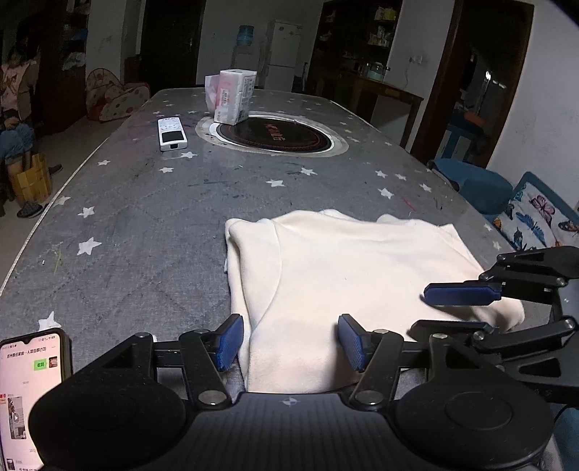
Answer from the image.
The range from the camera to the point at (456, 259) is 245 millimetres.
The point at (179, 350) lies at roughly 92 millimetres from the camera.
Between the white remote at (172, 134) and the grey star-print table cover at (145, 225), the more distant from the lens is the white remote.
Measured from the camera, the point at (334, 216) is 280 millimetres away.
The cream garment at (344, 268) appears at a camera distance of 211 millimetres.
